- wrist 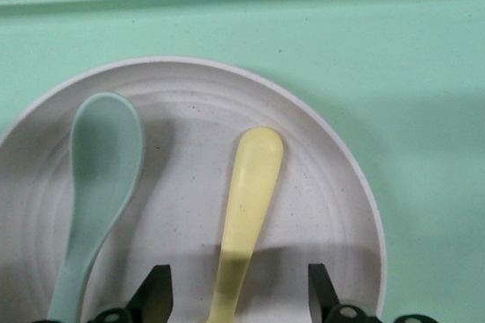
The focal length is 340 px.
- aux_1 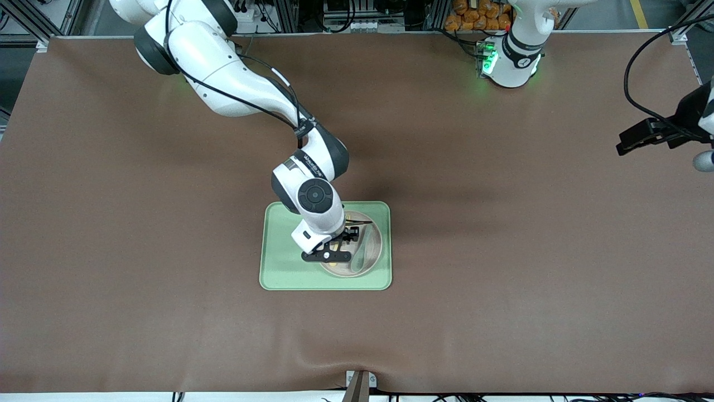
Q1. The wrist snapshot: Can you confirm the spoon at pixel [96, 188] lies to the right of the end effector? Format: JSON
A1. {"value": false}

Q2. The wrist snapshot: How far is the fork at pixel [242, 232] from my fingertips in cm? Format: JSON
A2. {"value_cm": 2.2}

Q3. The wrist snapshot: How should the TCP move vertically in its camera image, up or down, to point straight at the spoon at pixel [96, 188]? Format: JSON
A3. {"value": "up"}

